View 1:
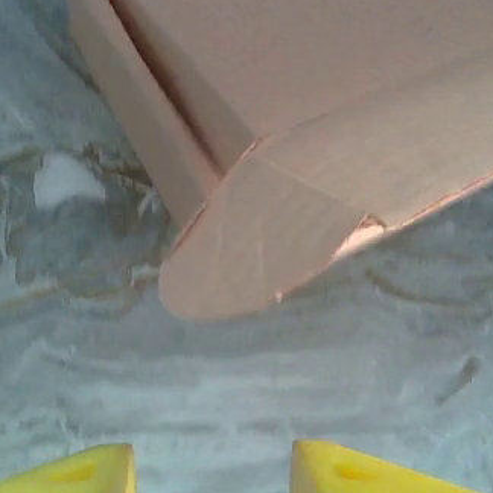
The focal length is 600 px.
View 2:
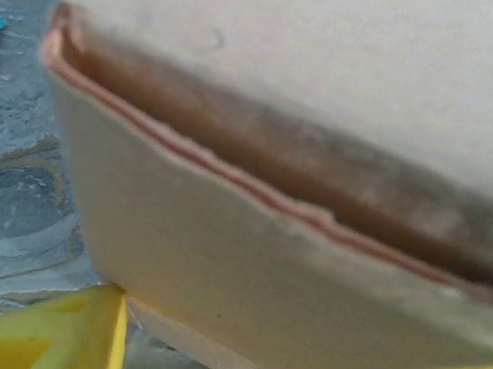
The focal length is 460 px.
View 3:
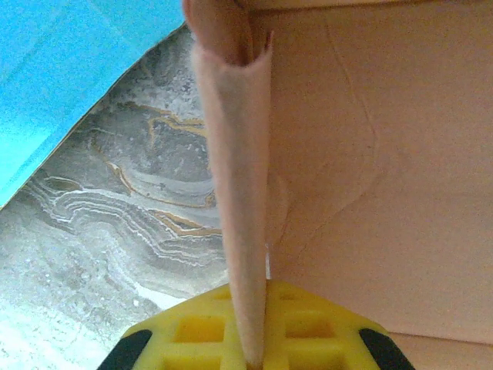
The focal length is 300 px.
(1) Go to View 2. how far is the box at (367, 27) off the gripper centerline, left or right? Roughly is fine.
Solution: Right: 1 cm.
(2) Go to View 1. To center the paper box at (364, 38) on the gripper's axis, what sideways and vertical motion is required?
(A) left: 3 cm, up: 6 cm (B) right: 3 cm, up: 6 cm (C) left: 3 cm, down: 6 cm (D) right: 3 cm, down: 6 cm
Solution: (B)
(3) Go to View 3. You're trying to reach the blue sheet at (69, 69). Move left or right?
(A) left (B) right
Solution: (A)
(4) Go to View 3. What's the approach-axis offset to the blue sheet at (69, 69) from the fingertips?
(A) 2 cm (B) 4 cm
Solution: (B)
